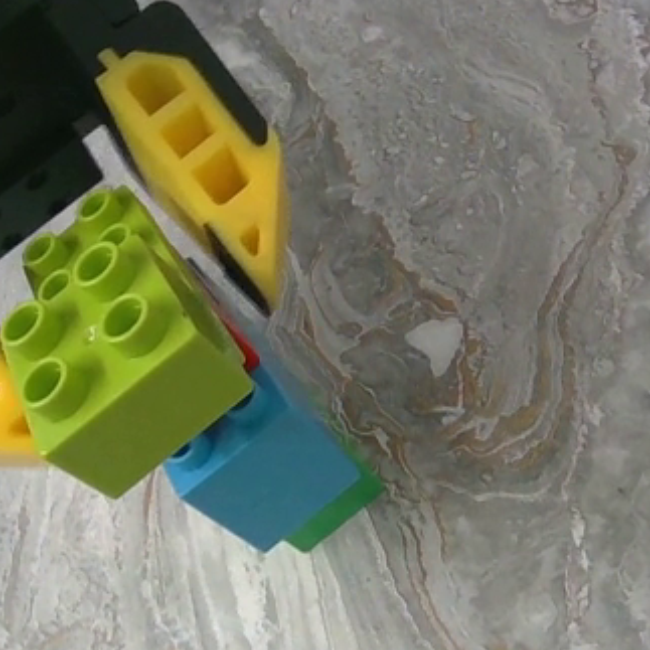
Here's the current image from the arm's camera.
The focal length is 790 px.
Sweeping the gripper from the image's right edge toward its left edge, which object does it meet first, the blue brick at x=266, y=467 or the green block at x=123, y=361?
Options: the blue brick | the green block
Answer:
the blue brick
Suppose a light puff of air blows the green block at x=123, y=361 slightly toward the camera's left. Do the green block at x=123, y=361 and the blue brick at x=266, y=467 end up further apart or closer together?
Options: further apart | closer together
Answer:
further apart
